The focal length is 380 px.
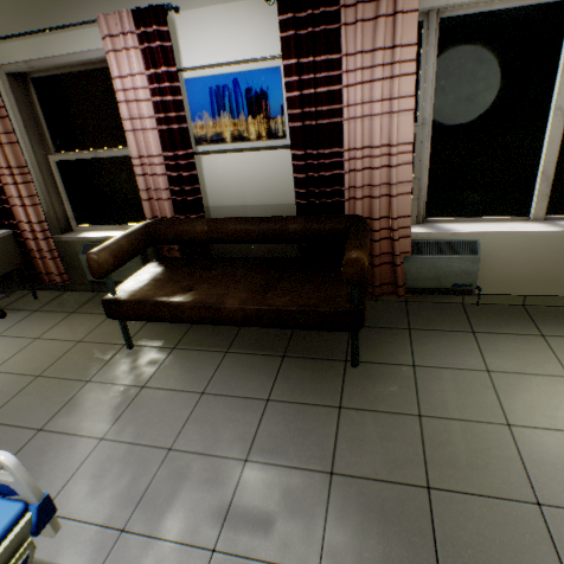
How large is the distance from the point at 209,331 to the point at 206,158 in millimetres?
1623

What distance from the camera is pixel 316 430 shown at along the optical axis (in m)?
2.39

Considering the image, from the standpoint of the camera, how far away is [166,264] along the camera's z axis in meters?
3.66

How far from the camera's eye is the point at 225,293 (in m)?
2.99

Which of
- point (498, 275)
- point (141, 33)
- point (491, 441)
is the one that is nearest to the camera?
point (491, 441)

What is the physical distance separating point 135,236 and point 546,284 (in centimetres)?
366

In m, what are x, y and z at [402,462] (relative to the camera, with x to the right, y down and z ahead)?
(0.67, 1.01, 2.14)

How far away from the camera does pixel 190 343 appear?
339 centimetres

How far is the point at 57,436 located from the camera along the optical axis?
2.53 m

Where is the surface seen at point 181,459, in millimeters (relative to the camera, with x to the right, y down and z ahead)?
(-604, 1065, 2279)

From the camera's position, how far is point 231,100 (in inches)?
128

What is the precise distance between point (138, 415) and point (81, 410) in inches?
18.0

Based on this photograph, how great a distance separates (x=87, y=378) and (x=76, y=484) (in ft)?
3.40

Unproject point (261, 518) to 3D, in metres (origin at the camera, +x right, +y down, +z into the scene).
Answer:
(-0.11, 1.19, 1.92)

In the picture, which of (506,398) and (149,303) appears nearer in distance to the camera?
(506,398)

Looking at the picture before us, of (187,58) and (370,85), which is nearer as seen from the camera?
(370,85)

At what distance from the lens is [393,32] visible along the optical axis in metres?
2.67

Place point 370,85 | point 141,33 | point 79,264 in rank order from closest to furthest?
point 370,85, point 141,33, point 79,264

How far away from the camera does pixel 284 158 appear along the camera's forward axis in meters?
3.38

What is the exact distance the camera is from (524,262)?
3.32 meters

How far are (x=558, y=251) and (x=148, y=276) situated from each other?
355 cm

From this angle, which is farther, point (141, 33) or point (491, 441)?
point (141, 33)

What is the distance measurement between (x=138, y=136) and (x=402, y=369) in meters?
3.02
